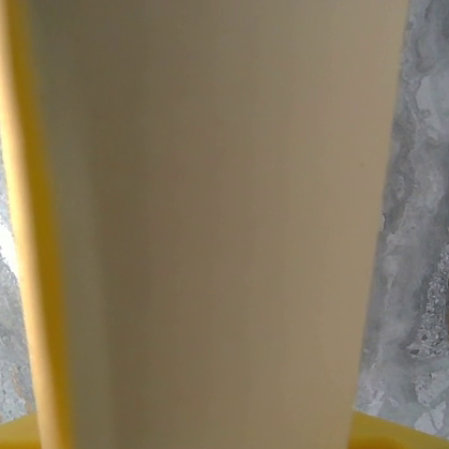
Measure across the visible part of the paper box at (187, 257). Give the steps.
Physical size ≈ 3.9 cm
Edges: (18, 257), (373, 257)
Apparent size = 373 - 18 = 355 px
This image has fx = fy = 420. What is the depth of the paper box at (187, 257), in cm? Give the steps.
Depth = focal length * physical size / apparent size = 420 * 3.9 / 355 = 4.6 cm
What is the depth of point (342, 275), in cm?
4.8
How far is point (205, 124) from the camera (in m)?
0.04
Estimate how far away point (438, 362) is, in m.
0.17
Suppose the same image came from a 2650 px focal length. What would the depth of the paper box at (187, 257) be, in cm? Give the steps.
Depth = focal length * physical size / apparent size = 2650 * 3.9 / 355 = 29.1 cm
